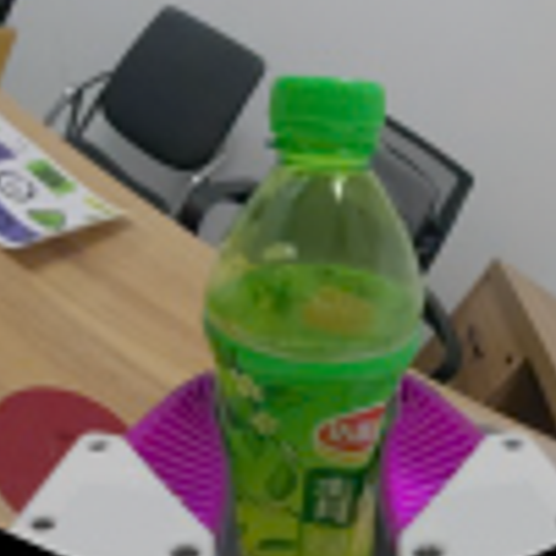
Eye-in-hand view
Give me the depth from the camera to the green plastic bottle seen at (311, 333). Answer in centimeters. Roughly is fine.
9cm
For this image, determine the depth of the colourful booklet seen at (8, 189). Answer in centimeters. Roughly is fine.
34cm
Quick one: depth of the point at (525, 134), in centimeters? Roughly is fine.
135cm
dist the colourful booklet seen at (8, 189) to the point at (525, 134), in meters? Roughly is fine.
1.48m
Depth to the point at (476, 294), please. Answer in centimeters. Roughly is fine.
115cm
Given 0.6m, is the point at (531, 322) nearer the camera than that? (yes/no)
no
